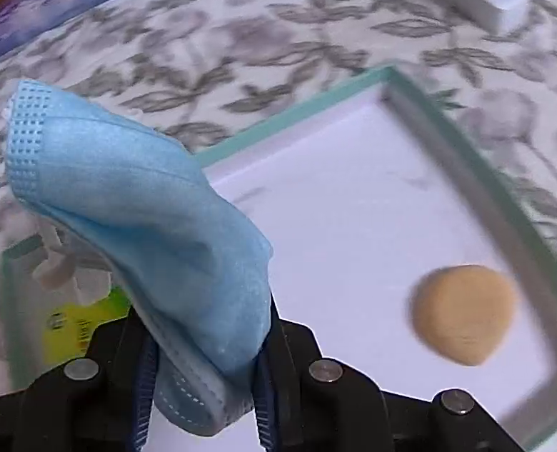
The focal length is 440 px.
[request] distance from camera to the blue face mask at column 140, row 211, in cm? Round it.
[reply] About 9 cm
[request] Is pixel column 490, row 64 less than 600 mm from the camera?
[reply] Yes
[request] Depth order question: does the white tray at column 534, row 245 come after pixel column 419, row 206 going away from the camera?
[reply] No
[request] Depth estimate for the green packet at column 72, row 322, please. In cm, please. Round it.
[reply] About 22 cm
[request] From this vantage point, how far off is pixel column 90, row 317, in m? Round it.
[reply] About 0.22 m
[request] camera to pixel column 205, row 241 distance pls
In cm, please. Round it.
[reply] About 9 cm
